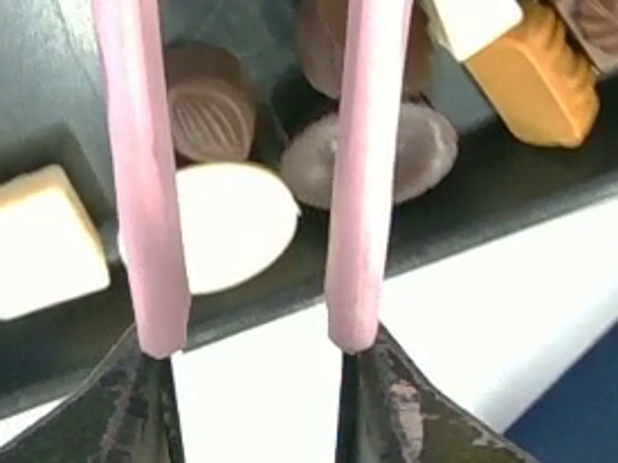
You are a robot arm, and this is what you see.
Need depth of the spot at (450, 169) from the camera. (in cm) Round it. 22 cm
What depth does the camera see the spot at (369, 192) at? (in cm) Round it. 11 cm
Give the depth of the spot at (353, 407) relative to the camera. (in cm) Round it. 11 cm
Compare the depth of the spot at (95, 295) and the spot at (133, 189). Which is farther? The spot at (95, 295)
Find the real distance, not the image one, between the spot at (520, 228) and the spot at (473, 205). (in cm) Round it. 1 cm
At what distance from the camera does the spot at (520, 228) appear? (in cm) Round it. 21 cm
Give me the range from the camera to the spot at (473, 205). (in cm) Round it. 21 cm
